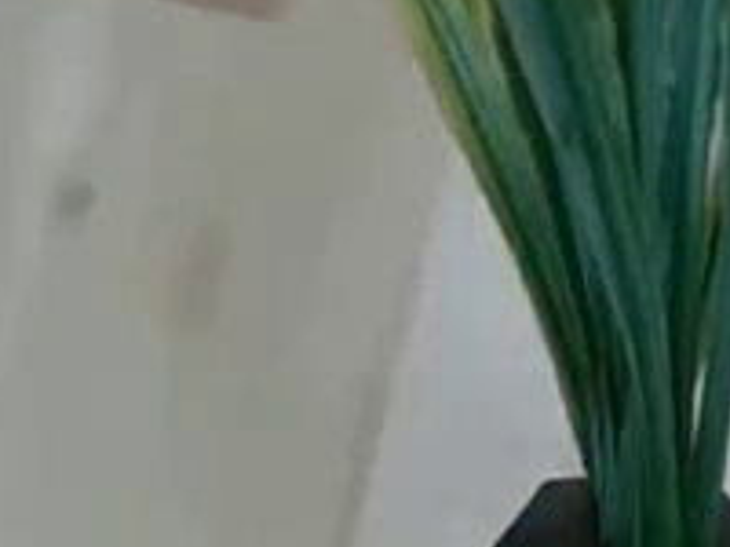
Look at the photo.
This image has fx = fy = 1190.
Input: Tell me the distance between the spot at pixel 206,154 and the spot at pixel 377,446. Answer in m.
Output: about 0.08 metres
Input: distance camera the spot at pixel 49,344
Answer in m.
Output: about 0.27 metres
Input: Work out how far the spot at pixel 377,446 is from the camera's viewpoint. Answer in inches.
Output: about 11 inches
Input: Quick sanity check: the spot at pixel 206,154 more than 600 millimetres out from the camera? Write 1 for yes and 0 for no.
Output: 0
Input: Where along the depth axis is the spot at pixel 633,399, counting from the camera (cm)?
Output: about 9 centimetres
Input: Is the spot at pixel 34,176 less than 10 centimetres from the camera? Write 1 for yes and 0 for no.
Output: 0
